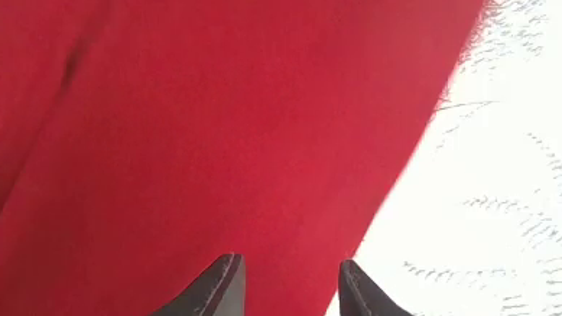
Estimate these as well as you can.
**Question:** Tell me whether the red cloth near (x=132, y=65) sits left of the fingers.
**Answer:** yep

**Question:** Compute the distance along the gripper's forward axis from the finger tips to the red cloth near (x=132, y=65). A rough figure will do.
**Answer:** 7 cm

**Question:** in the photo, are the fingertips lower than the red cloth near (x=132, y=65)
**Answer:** yep

